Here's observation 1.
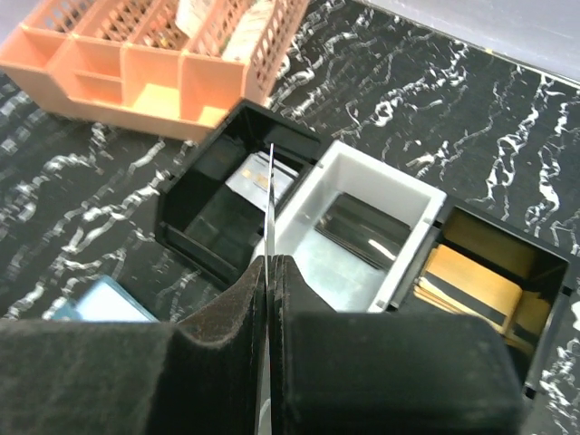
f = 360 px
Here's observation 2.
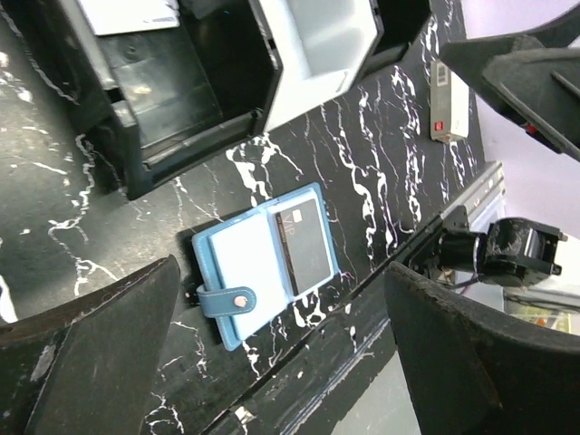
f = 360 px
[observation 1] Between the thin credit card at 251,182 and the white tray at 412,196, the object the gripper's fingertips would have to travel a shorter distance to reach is the white tray.
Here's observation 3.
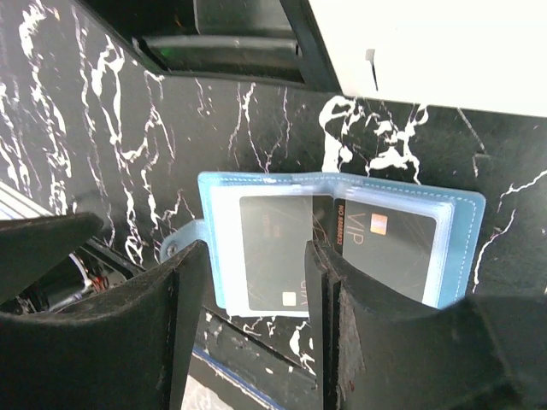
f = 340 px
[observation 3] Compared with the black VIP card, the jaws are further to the left in the image.
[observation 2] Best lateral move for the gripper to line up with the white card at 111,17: left.
